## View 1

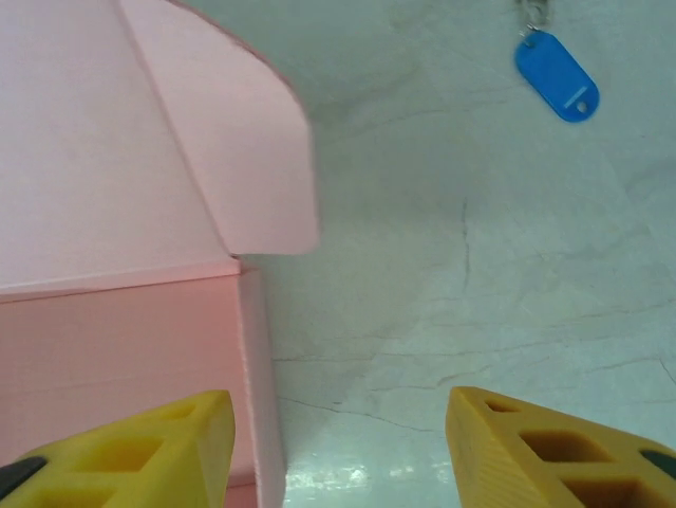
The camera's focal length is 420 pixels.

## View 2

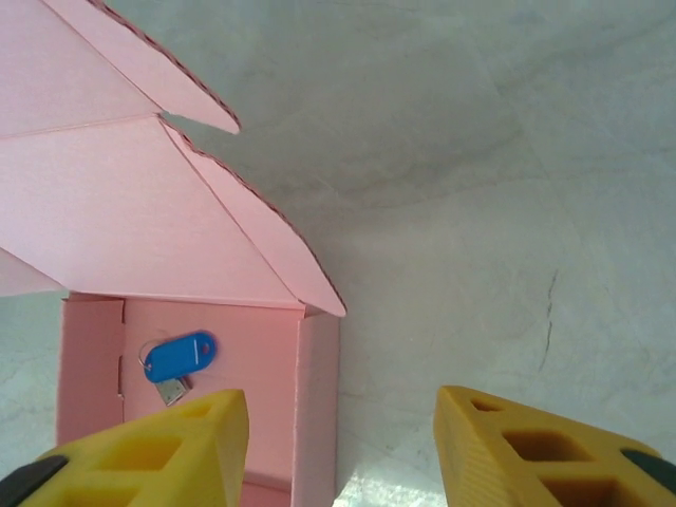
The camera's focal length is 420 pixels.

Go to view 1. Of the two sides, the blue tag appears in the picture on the right.
